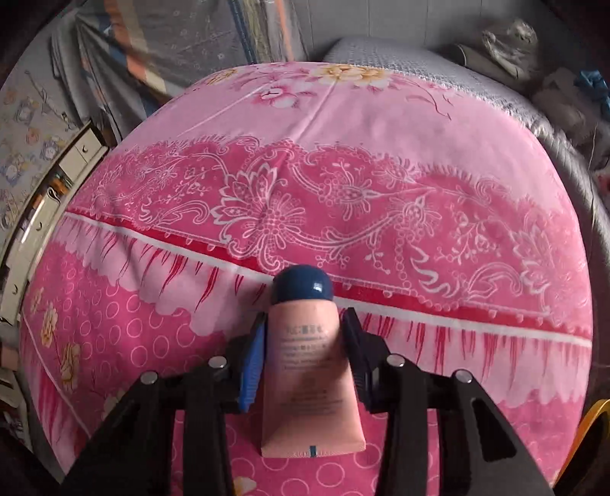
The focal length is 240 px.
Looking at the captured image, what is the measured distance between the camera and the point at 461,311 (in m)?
0.109

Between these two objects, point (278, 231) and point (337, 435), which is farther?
point (278, 231)

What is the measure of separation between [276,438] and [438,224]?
0.155 m

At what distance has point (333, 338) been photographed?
10.2 cm

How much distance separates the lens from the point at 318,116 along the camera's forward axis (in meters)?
0.206

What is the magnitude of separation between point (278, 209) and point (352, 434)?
138 millimetres

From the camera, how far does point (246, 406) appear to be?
0.067 metres

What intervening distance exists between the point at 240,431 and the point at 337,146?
8.31 inches

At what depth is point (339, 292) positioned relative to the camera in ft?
0.411

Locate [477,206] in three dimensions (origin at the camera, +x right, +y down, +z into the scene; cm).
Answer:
(12.9, -4.0, 13.8)

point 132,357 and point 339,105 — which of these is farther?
point 339,105

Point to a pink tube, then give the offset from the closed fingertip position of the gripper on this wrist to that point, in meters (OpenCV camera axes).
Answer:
[311, 382], offset (0.001, 0.017, -0.037)

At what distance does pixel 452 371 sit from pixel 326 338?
7.2cm

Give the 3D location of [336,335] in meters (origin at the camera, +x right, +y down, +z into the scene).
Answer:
(0.014, 0.035, 0.104)

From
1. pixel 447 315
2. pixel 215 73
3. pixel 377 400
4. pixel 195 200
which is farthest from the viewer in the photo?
pixel 215 73

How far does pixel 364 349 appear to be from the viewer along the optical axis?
0.279 ft

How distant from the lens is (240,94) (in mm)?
258

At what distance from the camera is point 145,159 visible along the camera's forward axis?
0.697 feet
